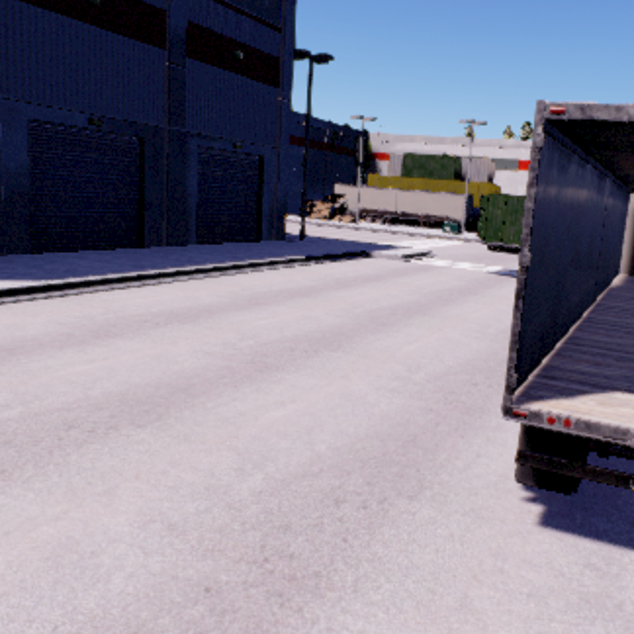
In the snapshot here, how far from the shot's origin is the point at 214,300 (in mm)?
17570

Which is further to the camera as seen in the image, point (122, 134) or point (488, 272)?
point (488, 272)

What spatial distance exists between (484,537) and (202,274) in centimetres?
1701

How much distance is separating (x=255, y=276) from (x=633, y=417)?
17.9 m

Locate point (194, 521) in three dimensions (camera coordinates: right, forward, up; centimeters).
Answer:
(-109, 618, -191)

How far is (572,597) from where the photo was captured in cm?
495

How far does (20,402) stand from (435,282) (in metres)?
17.1

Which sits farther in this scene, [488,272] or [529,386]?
[488,272]

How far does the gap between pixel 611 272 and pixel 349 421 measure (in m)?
10.2

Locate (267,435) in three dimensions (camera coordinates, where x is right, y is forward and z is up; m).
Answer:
(-0.58, 8.29, -1.51)

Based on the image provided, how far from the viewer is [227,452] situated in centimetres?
773

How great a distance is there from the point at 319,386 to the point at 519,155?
71.2m

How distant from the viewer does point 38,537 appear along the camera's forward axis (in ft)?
19.4

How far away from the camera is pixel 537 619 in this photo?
4704 mm

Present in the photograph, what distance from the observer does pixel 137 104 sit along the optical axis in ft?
84.3

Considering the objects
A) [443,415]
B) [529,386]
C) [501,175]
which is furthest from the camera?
[501,175]

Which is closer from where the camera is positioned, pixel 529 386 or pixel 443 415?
pixel 529 386

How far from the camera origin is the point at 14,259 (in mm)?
21220

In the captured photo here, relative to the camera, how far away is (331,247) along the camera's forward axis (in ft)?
108

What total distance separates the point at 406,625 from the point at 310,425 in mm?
4135

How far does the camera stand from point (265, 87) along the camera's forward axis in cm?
3219

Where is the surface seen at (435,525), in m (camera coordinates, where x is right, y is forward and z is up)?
(1.20, 6.09, -2.05)

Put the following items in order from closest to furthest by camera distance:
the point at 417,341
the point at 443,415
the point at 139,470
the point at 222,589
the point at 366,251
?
the point at 222,589, the point at 139,470, the point at 443,415, the point at 417,341, the point at 366,251
